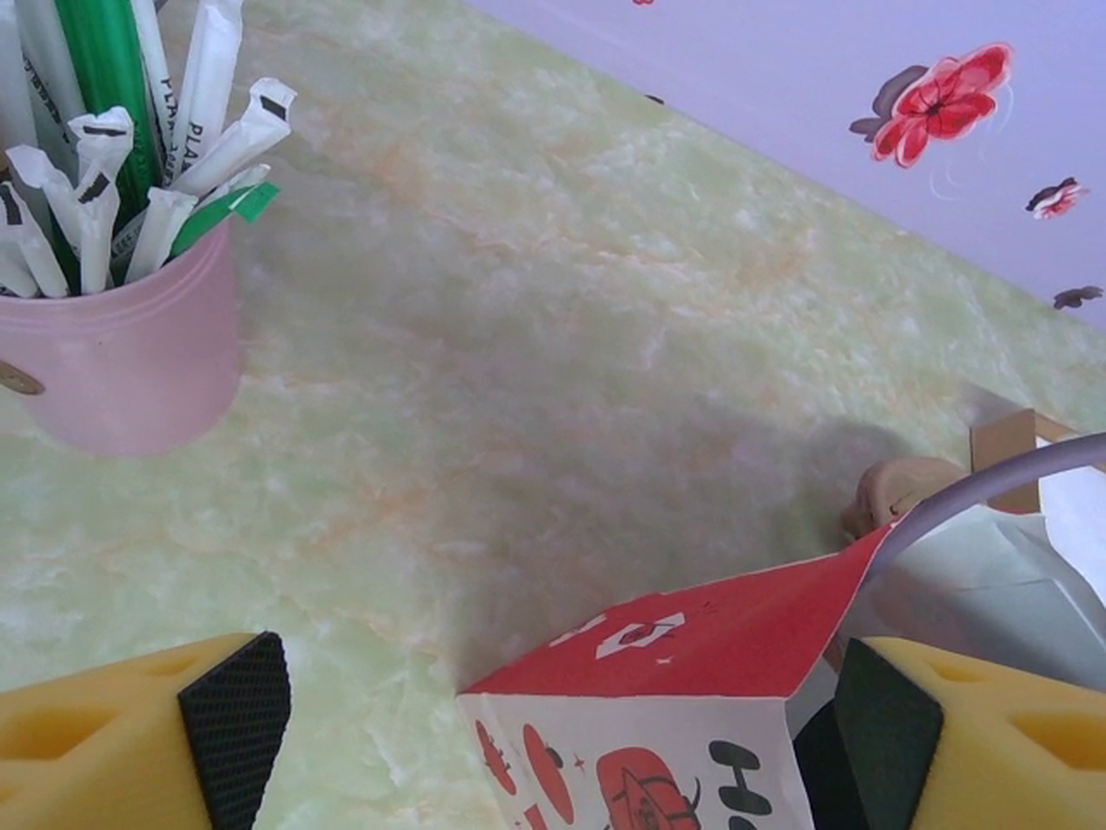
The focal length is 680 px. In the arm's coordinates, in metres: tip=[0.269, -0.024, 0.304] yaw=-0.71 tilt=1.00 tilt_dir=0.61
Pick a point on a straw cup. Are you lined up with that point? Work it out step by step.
Straw cup: at (121, 355)
Where the gripper would land if lowered vertically: (349, 699)
Error right in the image ≈ -0.111 m
Error up in the image ≈ 0.113 m
Image right, in the arm's axes = (cos(yaw), sin(yaw)) = (cos(-0.71), sin(-0.71)) = (0.758, -0.652)
Image up, in the arm's axes = (-sin(yaw), cos(yaw)) = (0.652, 0.758)
Move = error right × image right + error up × image up = -0.111 × (0.758, -0.652) + 0.113 × (0.652, 0.758) = (-0.010, 0.158) m
Goal = tip + move = (0.269, -0.024) + (-0.010, 0.158) = (0.259, 0.134) m
Length of the move = √((-0.010)² + 0.158²) = 0.158 m
Lined up (within 0.02 m)? 0.158 ≥ 0.02, so no
